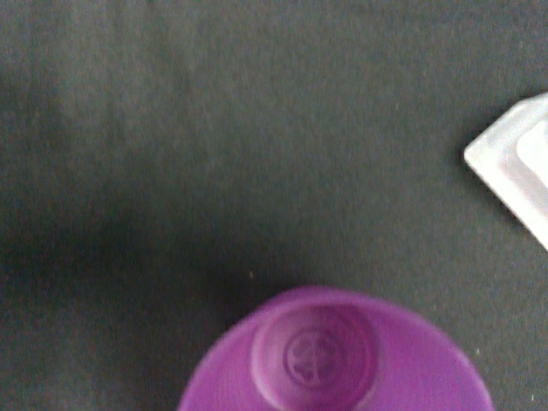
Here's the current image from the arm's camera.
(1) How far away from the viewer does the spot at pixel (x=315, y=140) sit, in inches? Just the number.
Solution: 8
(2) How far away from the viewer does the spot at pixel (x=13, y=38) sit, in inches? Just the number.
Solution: 8
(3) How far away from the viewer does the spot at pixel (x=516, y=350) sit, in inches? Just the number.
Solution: 8
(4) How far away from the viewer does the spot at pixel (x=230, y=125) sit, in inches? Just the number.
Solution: 8
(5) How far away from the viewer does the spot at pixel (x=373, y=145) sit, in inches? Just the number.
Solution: 8
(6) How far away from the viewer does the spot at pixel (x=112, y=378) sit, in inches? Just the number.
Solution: 8
